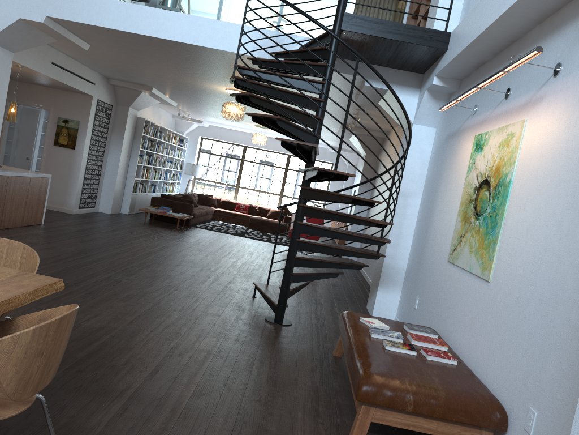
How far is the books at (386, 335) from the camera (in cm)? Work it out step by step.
Endpoints: (369, 332), (403, 337)
Actual span ≈ 26.7 cm
Span in the image = √((403 - 369)² + (337 - 332)²) = 34 px
Focal length ≈ 500 px
Depth = focal length × actual span / span in the image = 500 × 26.7 / 34 = 392.6 cm
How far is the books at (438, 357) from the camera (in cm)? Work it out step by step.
Endpoints: (420, 352), (456, 359)
Actual span ≈ 26.7 cm
Span in the image = √((456 - 420)² + (359 - 352)²) = 37 px
Depth = focal length × actual span / span in the image = 500 × 26.7 / 37 = 360.8 cm
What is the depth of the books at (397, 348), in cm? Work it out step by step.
Endpoints: (382, 344), (416, 350)
Actual span ≈ 24.9 cm
Span in the image = √((416 - 382)² + (350 - 344)²) = 35 px
Depth = focal length × actual span / span in the image = 500 × 24.9 / 35 = 355.7 cm
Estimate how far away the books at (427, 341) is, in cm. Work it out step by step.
Endpoints: (407, 337), (448, 346)
Actual span ≈ 33.1 cm
Span in the image = √((448 - 407)² + (346 - 337)²) = 42 px
Depth = focal length × actual span / span in the image = 500 × 33.1 / 42 = 394.0 cm
